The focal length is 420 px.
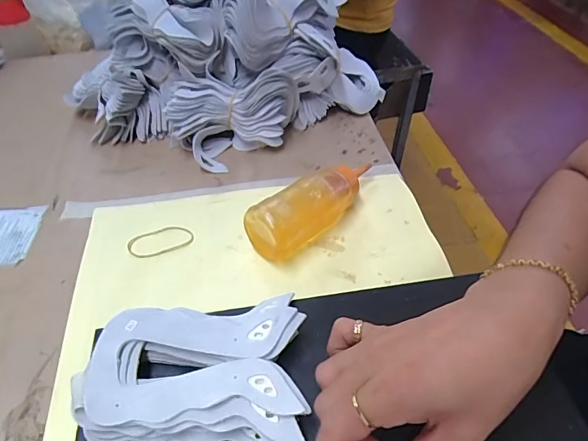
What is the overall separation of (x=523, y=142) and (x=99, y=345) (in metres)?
1.80

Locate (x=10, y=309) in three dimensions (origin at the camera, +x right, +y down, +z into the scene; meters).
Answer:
(-0.233, 0.073, 0.333)

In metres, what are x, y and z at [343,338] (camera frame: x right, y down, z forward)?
(0.031, 0.075, 0.265)

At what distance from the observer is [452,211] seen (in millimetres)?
1483

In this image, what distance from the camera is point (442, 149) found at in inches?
66.64

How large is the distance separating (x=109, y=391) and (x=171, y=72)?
1.215 ft

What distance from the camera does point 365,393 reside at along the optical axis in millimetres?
211

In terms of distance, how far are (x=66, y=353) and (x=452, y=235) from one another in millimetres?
1298

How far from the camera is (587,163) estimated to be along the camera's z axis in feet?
1.12

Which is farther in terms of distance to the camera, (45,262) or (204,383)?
(45,262)

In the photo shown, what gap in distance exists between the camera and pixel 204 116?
45.2 centimetres

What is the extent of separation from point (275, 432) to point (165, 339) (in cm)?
9.1

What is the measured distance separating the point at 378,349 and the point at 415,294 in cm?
10.5

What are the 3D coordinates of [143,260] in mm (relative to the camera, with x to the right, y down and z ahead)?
(-133, 36, 365)

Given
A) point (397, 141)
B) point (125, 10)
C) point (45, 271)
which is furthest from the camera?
point (397, 141)

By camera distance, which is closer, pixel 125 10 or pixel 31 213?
pixel 31 213

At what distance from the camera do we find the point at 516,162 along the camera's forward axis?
5.405ft

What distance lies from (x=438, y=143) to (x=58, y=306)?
1.62 m

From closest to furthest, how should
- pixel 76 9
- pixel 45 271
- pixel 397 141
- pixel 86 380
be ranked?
pixel 86 380, pixel 45 271, pixel 76 9, pixel 397 141

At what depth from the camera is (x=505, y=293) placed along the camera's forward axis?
0.758ft

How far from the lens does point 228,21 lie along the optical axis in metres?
0.45

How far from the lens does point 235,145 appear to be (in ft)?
1.57

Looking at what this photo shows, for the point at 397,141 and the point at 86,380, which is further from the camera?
the point at 397,141
